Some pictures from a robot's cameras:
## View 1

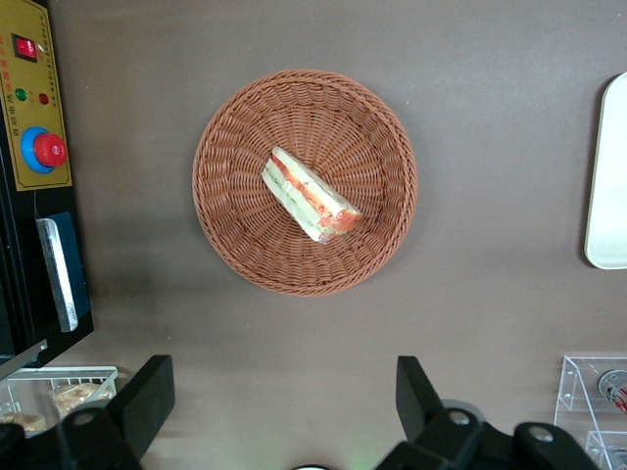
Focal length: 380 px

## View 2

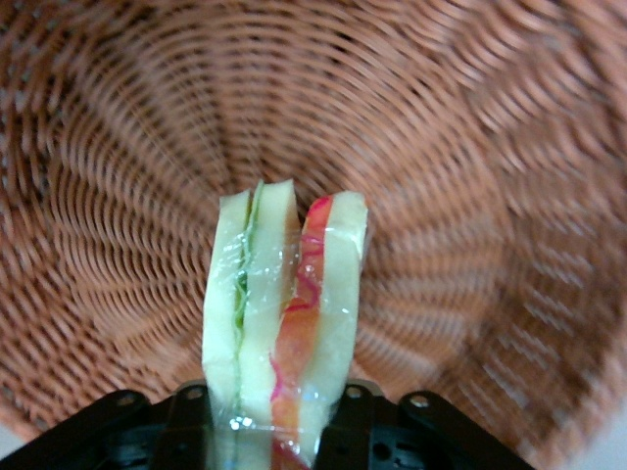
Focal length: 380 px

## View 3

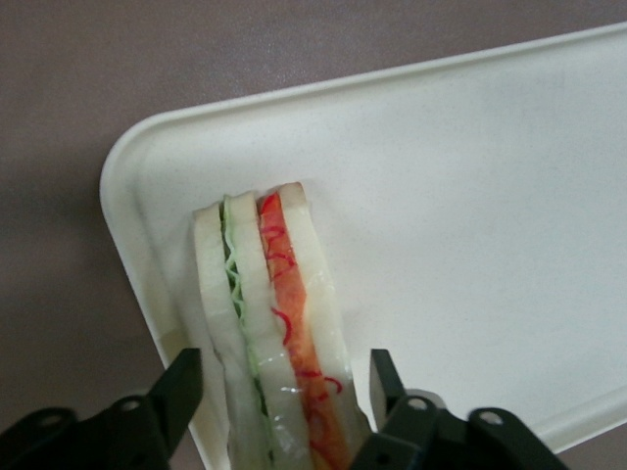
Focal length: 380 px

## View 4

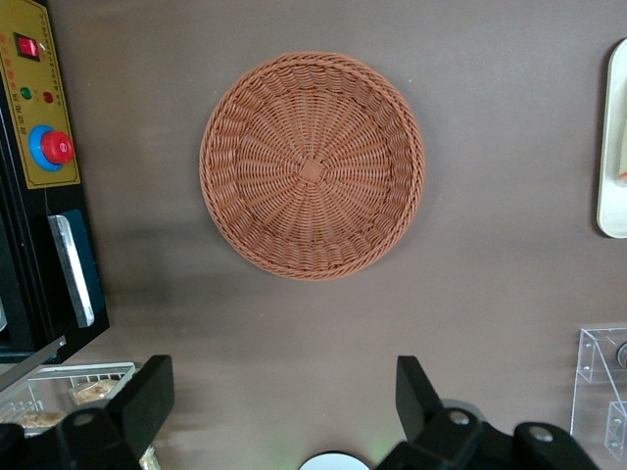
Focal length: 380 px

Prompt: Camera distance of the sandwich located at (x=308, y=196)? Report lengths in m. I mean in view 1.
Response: The camera sees the sandwich located at (x=308, y=196) at a depth of 0.451 metres.

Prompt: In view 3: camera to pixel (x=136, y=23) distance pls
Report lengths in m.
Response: From the look of it, pixel (x=136, y=23) is 0.141 metres from the camera.

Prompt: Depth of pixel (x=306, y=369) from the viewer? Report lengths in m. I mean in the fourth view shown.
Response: Looking through the camera, pixel (x=306, y=369) is about 0.635 metres away.

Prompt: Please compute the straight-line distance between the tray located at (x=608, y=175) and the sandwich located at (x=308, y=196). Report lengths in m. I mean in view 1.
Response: The distance separating the tray located at (x=608, y=175) and the sandwich located at (x=308, y=196) is roughly 0.409 metres.

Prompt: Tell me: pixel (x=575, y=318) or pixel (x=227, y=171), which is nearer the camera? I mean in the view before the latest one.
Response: Comparing how far pixel (x=575, y=318) and pixel (x=227, y=171) are from the camera, the nearer is pixel (x=227, y=171).

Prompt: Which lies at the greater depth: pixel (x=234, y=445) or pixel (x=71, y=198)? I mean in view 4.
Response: Of pixel (x=234, y=445) and pixel (x=71, y=198), the one farther from the camera is pixel (x=234, y=445).

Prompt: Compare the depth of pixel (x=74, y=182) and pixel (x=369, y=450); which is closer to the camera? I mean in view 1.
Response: Measured from the camera, the closer of pixel (x=74, y=182) and pixel (x=369, y=450) is pixel (x=74, y=182).

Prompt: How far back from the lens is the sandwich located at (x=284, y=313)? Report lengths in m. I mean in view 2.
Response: The sandwich located at (x=284, y=313) is at a depth of 0.120 metres.

